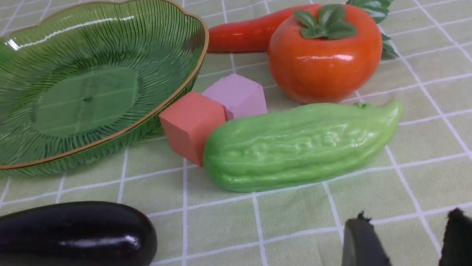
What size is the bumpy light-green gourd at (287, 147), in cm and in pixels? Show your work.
Actual size ≈ 12.1 cm
Opposite edges: (203, 162), (397, 128)
Size in the image = √((397 − 203)² + (162 − 128)²) = 197 px
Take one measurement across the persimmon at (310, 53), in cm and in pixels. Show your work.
Actual size ≈ 8.2 cm
Opposite edges: (268, 55), (382, 51)
Size in the image = √((382 − 268)² + (55 − 51)²) = 114 px
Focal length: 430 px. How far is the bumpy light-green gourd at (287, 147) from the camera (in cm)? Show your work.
Distance = focal length × actual size ÷ size in the image = 430 × 12.1 ÷ 197 = 26.4 cm
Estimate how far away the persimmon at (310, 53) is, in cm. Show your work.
Distance = focal length × actual size ÷ size in the image = 430 × 8.2 ÷ 114 = 30.9 cm
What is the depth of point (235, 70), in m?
0.399
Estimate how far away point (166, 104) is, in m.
0.311
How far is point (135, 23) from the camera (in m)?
0.453
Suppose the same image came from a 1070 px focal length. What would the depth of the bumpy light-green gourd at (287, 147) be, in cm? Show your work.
Distance = focal length × actual size ÷ size in the image = 1070 × 12.1 ÷ 197 = 65.7 cm
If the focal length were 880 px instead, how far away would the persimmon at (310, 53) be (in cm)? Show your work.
Distance = focal length × actual size ÷ size in the image = 880 × 8.2 ÷ 114 = 63.3 cm
